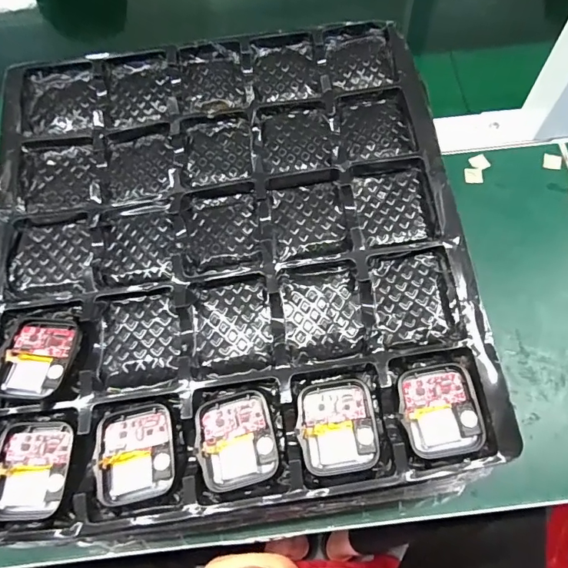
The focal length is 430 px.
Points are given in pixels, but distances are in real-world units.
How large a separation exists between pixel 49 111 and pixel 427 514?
37.7 centimetres

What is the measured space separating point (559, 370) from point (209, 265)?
0.271 m

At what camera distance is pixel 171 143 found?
28.5cm

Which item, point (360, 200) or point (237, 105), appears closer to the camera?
point (360, 200)

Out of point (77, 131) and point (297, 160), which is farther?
point (77, 131)

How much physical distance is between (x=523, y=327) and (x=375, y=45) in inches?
9.32

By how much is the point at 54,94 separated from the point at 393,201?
24.4 cm

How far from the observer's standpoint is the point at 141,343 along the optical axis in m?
0.241

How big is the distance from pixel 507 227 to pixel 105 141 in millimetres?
320

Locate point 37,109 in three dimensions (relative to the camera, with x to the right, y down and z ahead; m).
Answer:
(-0.164, -0.117, 0.302)

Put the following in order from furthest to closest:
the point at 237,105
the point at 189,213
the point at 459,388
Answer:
the point at 237,105, the point at 189,213, the point at 459,388

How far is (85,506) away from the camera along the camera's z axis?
0.687ft

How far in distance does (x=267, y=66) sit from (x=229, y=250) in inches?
5.57

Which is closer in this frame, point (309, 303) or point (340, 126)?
point (309, 303)

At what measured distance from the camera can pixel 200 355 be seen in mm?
236

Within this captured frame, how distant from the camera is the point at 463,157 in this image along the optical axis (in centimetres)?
39.4

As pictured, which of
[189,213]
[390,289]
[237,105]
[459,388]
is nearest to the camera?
[459,388]

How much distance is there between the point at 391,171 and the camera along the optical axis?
254 mm

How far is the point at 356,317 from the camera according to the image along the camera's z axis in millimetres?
232

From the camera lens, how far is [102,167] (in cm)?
28.7

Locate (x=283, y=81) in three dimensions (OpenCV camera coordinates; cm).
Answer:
(0.0, -13.8, 29.2)

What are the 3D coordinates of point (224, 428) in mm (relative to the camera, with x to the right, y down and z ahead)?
(-29, 72, 220)

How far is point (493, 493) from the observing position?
0.942 ft
